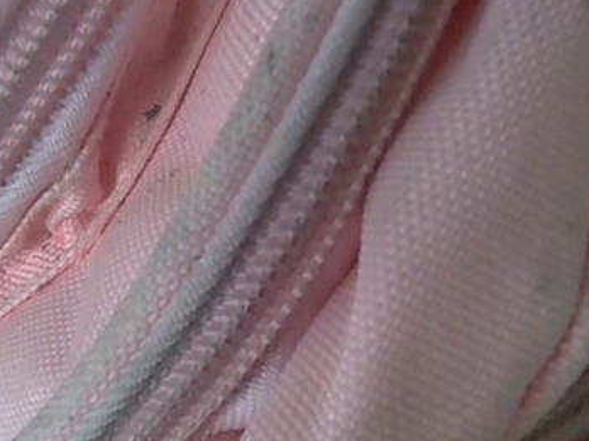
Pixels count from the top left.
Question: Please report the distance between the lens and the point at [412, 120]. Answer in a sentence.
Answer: The point at [412, 120] appears at a camera distance of 7 centimetres.

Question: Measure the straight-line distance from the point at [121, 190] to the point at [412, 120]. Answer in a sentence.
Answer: The segment joining the point at [121, 190] and the point at [412, 120] has a length of 4 centimetres.

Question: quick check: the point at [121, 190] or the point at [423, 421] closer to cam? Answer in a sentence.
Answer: Comparing the point at [121, 190] with the point at [423, 421], the nearer to the camera is the point at [423, 421].

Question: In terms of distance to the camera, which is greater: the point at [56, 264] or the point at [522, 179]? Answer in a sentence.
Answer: Ranking the point at [56, 264] and the point at [522, 179] by depth, the farther comes out as the point at [56, 264].

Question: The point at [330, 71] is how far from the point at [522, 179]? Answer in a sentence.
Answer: In the real scene, the point at [522, 179] and the point at [330, 71] are separated by 2 centimetres, point to point.

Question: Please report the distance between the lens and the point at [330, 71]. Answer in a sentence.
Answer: The point at [330, 71] appears at a camera distance of 6 centimetres.

